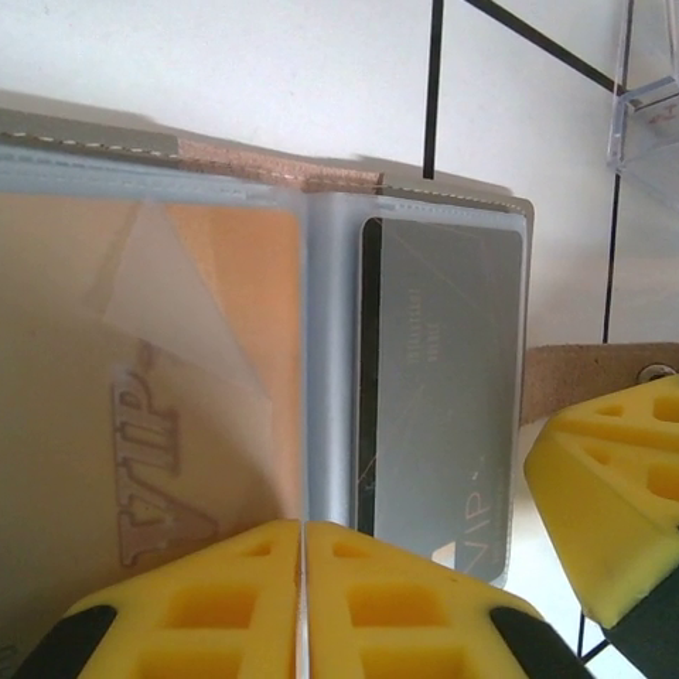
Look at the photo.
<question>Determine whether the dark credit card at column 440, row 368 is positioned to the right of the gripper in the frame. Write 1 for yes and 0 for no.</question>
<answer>1</answer>
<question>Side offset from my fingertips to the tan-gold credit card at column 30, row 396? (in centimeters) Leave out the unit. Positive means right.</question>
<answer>-3.5</answer>
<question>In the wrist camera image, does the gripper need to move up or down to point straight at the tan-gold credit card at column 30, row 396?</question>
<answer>up</answer>
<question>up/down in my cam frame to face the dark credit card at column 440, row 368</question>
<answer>up</answer>
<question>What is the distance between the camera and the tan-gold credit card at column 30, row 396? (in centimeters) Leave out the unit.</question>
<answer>7.0</answer>
